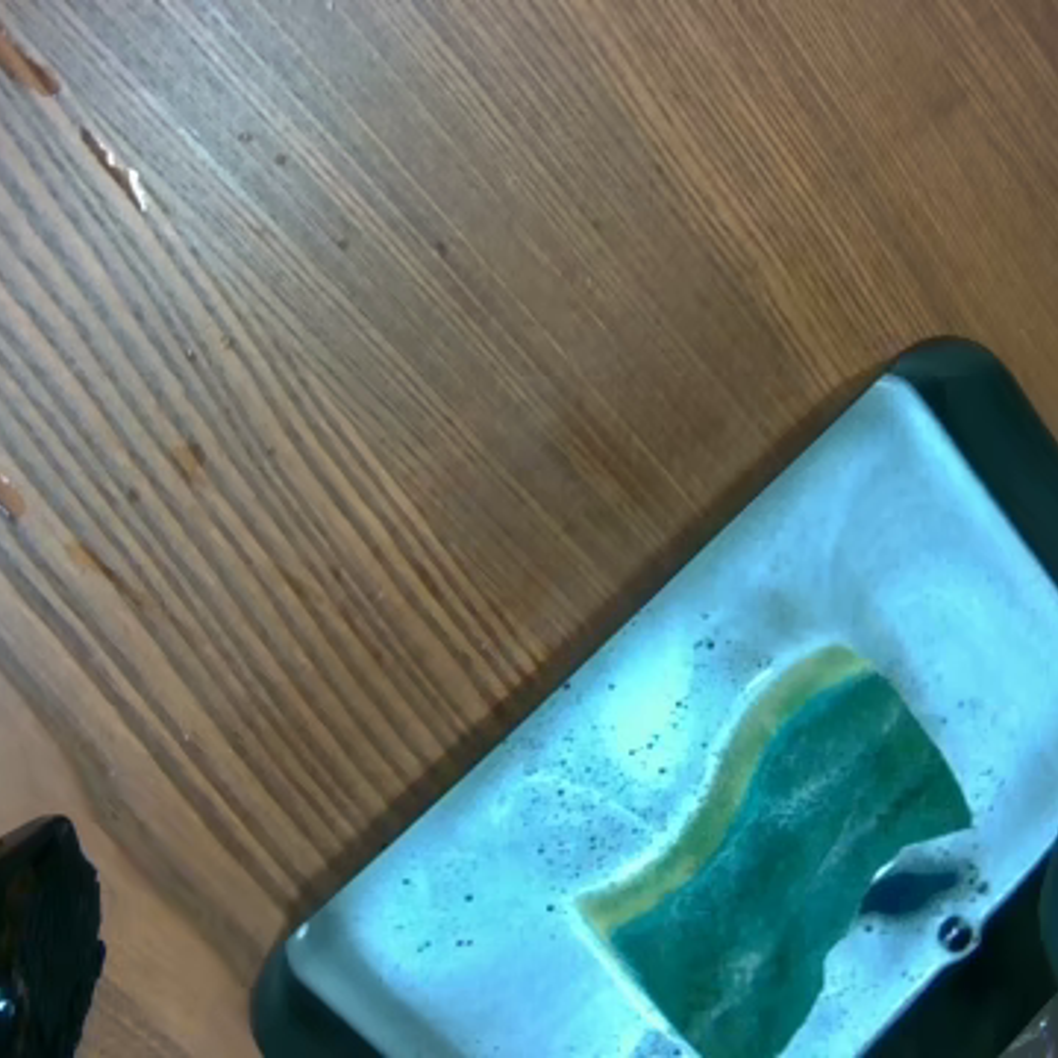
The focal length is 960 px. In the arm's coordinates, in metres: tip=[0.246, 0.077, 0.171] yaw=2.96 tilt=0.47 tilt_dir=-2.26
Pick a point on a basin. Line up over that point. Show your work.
Basin: pixel (645, 706)
Where the gripper would land: (417, 614)
Offset right in the image ≈ 0.068 m
Offset up in the image ≈ -0.029 m
Image right, in the arm's axes = (cos(yaw), sin(yaw)) = (cos(2.96), sin(2.96)) = (-0.984, 0.181)
Image up, in the arm's axes = (-sin(yaw), cos(yaw)) = (-0.181, -0.984)
Move = offset right × image right + offset up × image up = 0.068 × (-0.984, 0.181) + (-0.029) × (-0.181, -0.984) = (-0.062, 0.041) m
Goal = tip + move = (0.246, 0.077) + (-0.062, 0.041) = (0.184, 0.118) m
Length of the move = √((-0.062)² + 0.041²) = 0.074 m
Lined up to begin with (within 0.02 m)? 0.074 ≥ 0.02, so no
